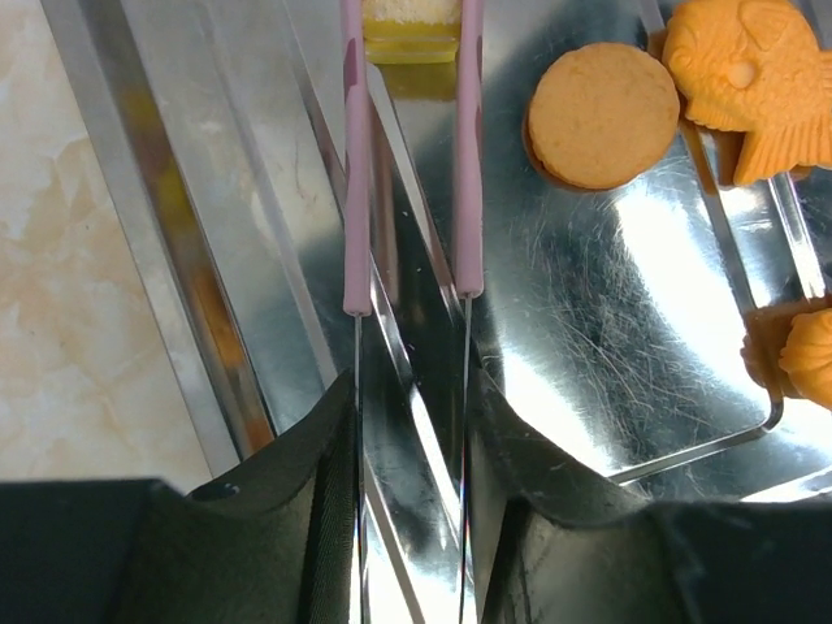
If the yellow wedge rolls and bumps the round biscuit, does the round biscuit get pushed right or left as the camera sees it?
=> right
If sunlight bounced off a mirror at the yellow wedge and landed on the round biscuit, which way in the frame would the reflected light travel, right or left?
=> right
